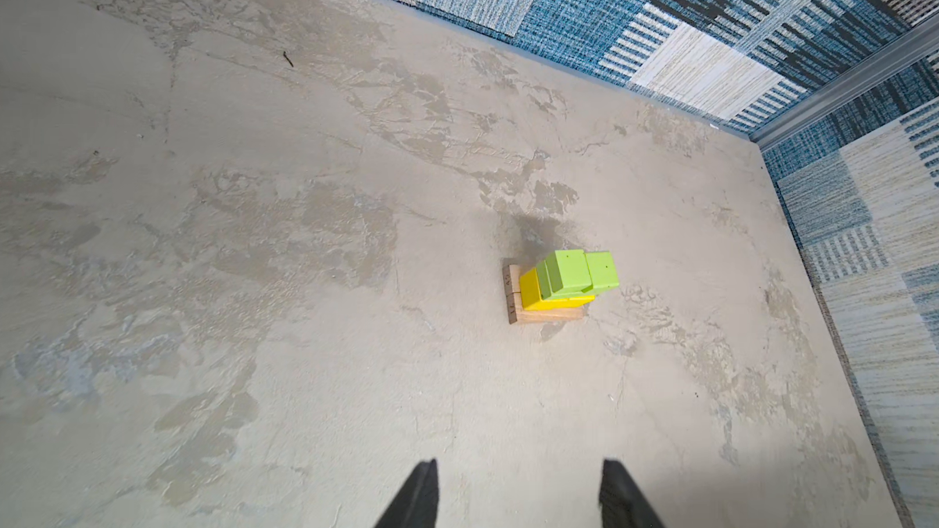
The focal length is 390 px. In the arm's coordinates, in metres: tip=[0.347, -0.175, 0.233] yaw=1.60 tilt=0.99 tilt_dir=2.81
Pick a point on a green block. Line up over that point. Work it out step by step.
Green block: at (567, 270)
Spot straight below the gripper: (366, 431)
Error right in the image ≈ 0.126 m
Error up in the image ≈ 0.107 m
Image right, in the arm's axes = (cos(yaw), sin(yaw)) = (cos(1.60), sin(1.60)) = (-0.029, 1.000)
Image up, in the arm's axes = (-sin(yaw), cos(yaw)) = (-1.000, -0.029)
Move = error right × image right + error up × image up = 0.126 × (-0.029, 1.000) + 0.107 × (-1.000, -0.029) = (-0.111, 0.123) m
Goal = tip + move = (0.347, -0.175) + (-0.111, 0.123) = (0.236, -0.052) m
Length of the move = √((-0.111)² + 0.123²) = 0.166 m
Lined up to begin with (within 0.02 m)? 0.166 ≥ 0.02, so no
